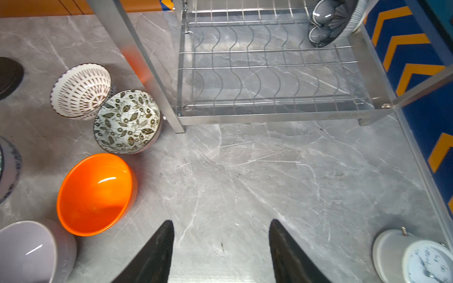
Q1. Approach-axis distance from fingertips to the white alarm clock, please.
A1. 6.4 centimetres

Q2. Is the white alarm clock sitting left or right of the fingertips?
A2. right

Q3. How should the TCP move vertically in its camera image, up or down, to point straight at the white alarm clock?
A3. down

